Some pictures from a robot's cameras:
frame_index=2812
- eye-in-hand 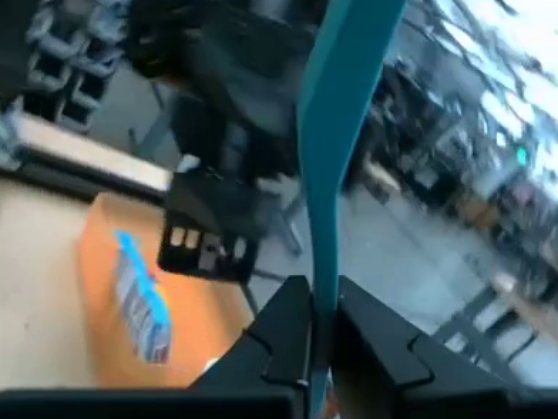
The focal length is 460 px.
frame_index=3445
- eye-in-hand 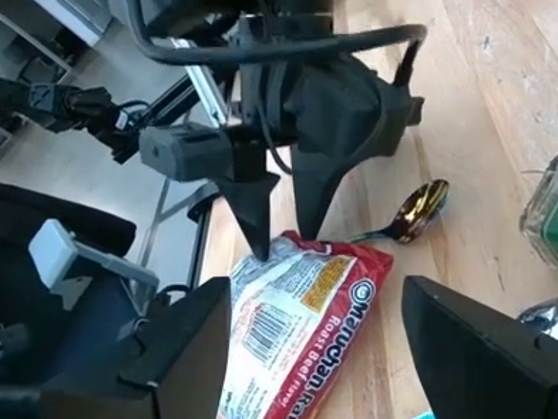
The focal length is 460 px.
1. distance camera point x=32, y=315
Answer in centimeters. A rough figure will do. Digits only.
119
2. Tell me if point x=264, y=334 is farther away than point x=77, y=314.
no
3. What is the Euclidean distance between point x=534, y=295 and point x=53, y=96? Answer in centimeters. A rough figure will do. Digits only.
74
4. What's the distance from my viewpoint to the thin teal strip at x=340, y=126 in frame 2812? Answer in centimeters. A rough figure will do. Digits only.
8
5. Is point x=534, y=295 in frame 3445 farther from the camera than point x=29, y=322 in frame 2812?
no
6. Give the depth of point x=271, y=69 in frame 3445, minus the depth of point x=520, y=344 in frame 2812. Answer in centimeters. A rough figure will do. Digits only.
-276
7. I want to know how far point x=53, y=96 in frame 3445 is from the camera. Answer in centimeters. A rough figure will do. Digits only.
73
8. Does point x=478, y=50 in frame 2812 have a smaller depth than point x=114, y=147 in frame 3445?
no
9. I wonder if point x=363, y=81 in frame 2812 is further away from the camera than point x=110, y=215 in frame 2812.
no
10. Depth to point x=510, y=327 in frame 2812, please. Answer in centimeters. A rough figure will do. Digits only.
296
